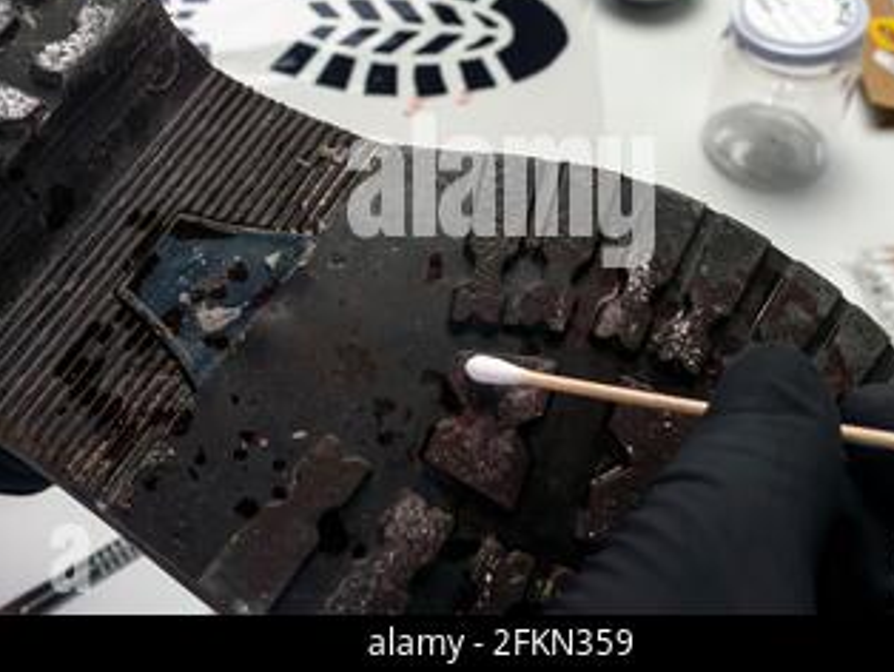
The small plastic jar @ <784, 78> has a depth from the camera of 79.0 cm.
